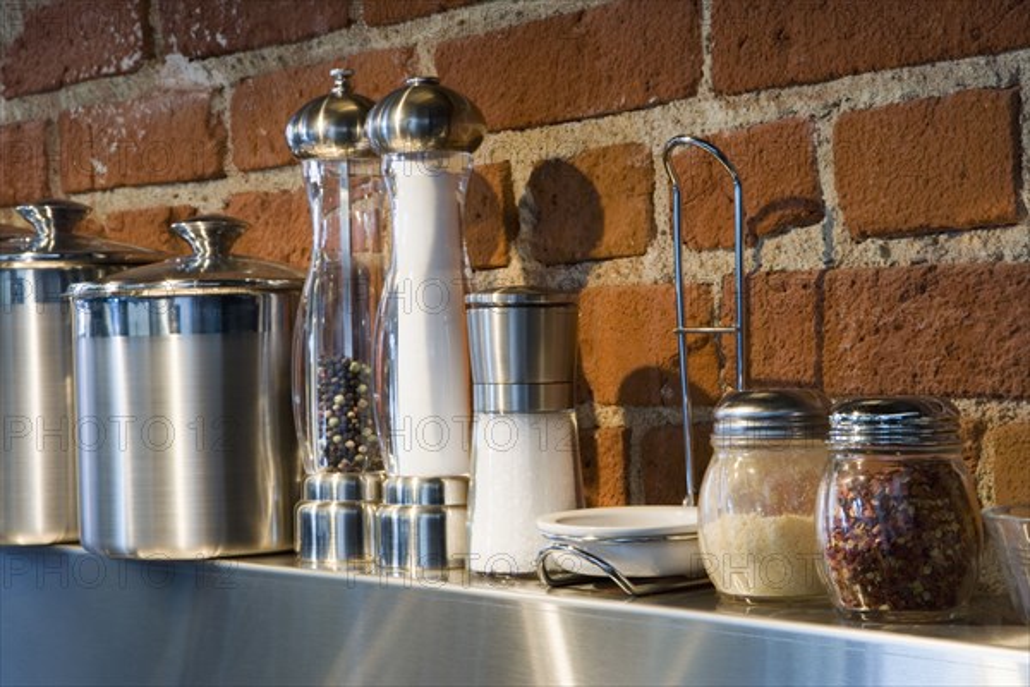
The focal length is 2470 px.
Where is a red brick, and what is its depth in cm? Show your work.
Position in the image: (931, 164)
Edges: (836, 184), (1018, 146)
Size in the image = √((1018 - 836)² + (184 - 146)²) = 186 px
True size ≈ 9.5 cm
Distance = focal length · true size / size in the image = 2470 · 9.5 / 186 = 126.2 cm
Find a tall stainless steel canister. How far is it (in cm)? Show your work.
Position in the image: (189, 404)
Edges: (179, 555), (199, 218)
Size in the image = √((199 - 179)² + (555 - 218)²) = 338 px
True size ≈ 19.1 cm
Distance = focal length · true size / size in the image = 2470 · 19.1 / 338 = 139.6 cm
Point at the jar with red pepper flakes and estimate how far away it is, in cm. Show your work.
Position in the image: (898, 512)
Edges: (890, 397), (907, 620)
Size in the image = √((907 - 890)² + (620 - 397)²) = 224 px
True size ≈ 10.5 cm
Distance = focal length · true size / size in the image = 2470 · 10.5 / 224 = 115.8 cm
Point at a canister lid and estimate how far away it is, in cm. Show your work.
Position in the image: (199, 267)
Edges: (72, 287), (297, 272)
Size in the image = √((297 - 72)² + (287 - 272)²) = 225 px
True size ≈ 12.9 cm
Distance = focal length · true size / size in the image = 2470 · 12.9 / 225 = 141.6 cm
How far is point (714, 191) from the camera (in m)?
1.350
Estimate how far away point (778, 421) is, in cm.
120.4
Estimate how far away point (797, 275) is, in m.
1.314
